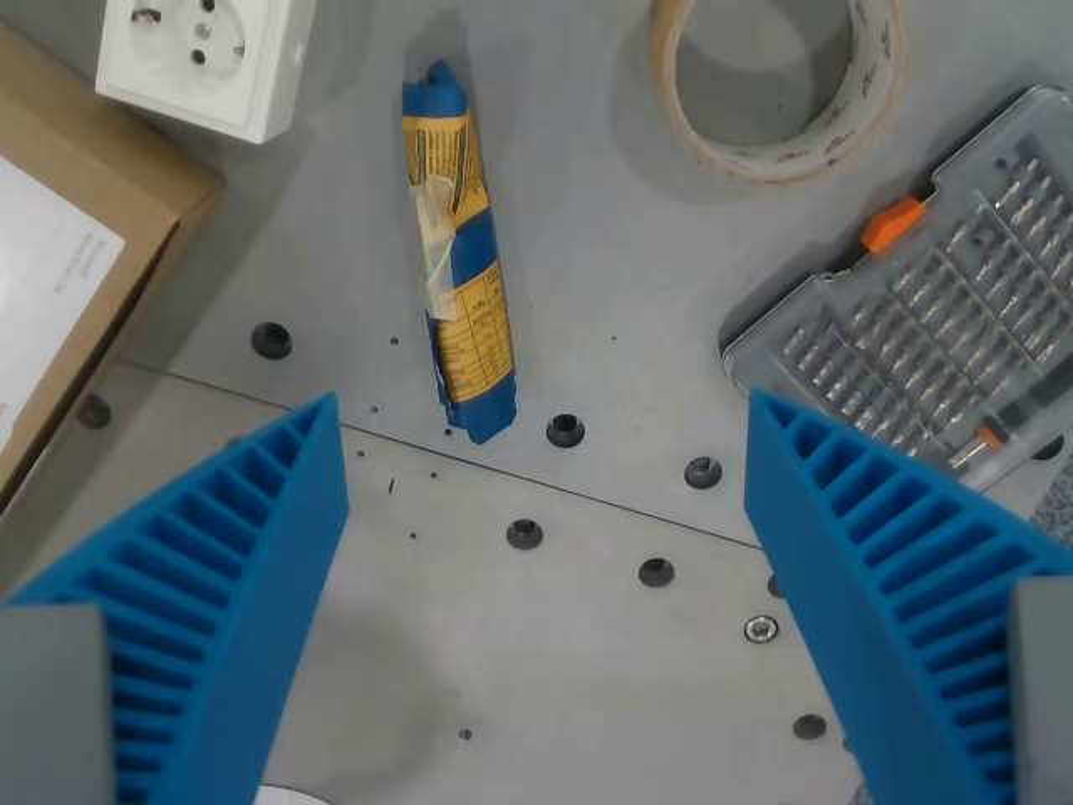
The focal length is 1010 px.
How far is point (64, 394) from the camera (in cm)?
40.3
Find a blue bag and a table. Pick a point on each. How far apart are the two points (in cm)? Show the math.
Blue bag: at (455, 254), depth ≈ 40.6 cm
Table: at (589, 285), depth ≈ 44.6 cm
Offset across the image ≈ 5.6 cm
Depth offset = 44.6 - 40.6 = 4.0 cm
Straight-line distance = sqrt(offset across the image^2 + depth offset^2) = sqrt(5.6^2 + 4.0^2) = 6.9 cm
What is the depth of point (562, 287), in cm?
44.6
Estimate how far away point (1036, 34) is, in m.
0.40
